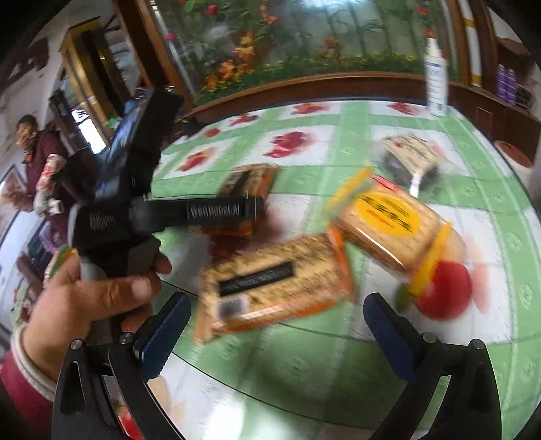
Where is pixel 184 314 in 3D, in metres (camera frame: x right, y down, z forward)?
(-0.047, 0.042, 0.095)

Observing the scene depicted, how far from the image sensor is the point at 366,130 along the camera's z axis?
0.924ft

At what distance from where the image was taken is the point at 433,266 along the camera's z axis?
11.4 cm

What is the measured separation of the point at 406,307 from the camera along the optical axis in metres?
0.115

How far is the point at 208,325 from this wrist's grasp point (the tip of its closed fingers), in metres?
0.058

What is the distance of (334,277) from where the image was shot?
0.128m

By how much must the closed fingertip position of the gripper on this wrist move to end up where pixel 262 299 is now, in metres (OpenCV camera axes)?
(-0.010, 0.007, 0.004)

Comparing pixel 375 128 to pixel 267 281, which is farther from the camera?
pixel 375 128

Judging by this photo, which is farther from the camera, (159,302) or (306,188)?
(306,188)

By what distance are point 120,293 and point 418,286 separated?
185mm

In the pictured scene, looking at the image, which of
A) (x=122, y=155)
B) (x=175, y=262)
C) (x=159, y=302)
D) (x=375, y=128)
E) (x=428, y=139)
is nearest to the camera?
(x=122, y=155)

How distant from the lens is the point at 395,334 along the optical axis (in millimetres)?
68

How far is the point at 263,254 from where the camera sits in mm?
157

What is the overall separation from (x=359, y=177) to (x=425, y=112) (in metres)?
0.335

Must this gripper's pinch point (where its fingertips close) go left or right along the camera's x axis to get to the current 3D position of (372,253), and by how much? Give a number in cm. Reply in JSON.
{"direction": "right", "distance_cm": 6.7}

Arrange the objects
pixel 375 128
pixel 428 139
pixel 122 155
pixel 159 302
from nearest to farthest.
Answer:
1. pixel 122 155
2. pixel 159 302
3. pixel 428 139
4. pixel 375 128

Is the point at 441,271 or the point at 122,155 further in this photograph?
the point at 441,271

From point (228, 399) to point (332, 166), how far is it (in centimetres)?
25.7

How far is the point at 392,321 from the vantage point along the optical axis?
0.073m

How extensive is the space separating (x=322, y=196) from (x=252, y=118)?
0.378m

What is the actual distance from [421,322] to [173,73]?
1650 mm

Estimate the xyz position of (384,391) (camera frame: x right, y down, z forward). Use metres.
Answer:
(0.065, 0.095, 0.084)

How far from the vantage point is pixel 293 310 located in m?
0.126

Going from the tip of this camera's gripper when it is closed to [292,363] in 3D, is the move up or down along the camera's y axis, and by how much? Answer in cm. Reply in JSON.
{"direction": "down", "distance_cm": 4.7}

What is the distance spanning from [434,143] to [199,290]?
0.360 metres

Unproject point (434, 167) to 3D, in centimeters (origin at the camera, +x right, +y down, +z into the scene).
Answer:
(15.9, -6.5, 15.6)

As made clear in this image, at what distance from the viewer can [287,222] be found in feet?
0.650
